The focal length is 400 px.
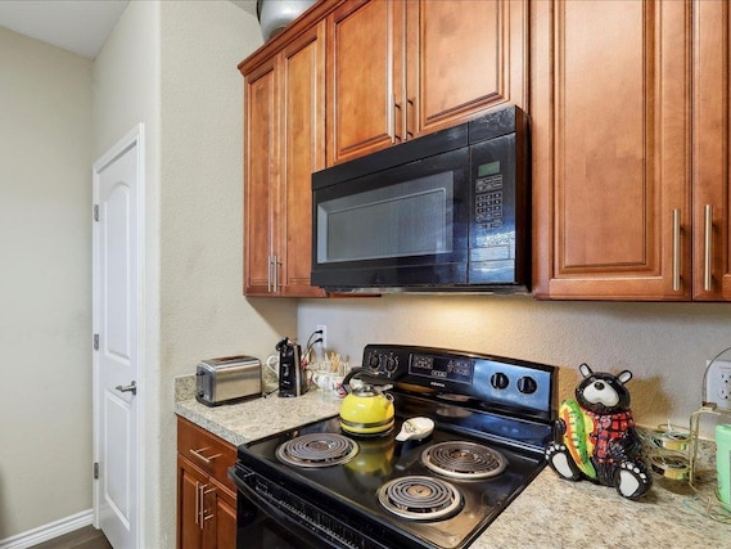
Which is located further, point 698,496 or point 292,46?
point 292,46

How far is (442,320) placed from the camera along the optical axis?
150cm

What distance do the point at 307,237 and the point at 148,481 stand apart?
49.1 inches

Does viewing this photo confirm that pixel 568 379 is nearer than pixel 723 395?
No

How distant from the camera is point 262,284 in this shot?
5.89 ft

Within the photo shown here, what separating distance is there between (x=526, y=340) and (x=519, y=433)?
0.29m

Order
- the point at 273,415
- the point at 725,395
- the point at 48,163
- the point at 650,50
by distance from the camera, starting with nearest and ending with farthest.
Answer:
the point at 650,50, the point at 725,395, the point at 273,415, the point at 48,163

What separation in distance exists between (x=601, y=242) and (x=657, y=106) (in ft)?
0.94

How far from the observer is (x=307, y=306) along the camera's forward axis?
6.84ft

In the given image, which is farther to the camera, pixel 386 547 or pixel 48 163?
pixel 48 163

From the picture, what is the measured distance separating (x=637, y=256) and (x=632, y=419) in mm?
459

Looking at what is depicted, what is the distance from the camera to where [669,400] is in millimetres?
1018

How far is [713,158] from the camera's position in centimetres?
72

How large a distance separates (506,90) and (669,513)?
1.02m

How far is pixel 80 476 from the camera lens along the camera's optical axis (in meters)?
2.35

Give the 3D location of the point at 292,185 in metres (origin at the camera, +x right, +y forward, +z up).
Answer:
(-0.30, 1.63, 0.36)

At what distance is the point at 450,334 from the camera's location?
1.48m

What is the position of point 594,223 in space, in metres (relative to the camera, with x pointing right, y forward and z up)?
(0.51, 0.86, 0.11)

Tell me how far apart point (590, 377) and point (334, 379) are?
1064 millimetres

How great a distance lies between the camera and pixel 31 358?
86.8 inches

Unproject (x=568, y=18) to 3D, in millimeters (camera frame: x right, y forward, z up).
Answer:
(467, 897, 587)

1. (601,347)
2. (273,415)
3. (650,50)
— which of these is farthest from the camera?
(273,415)

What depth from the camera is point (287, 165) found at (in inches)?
65.4
